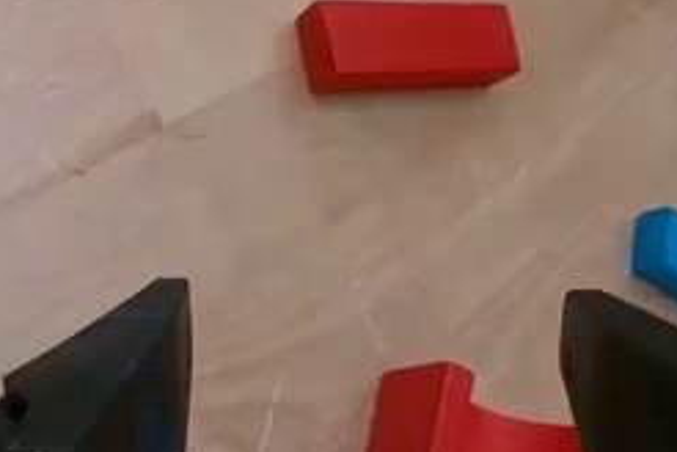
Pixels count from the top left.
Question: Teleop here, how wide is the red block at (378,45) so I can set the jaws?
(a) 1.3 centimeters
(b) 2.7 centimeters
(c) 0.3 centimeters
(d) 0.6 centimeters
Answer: (b)

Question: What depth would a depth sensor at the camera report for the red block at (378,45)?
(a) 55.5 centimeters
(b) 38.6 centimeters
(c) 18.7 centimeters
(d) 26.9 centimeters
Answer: (d)

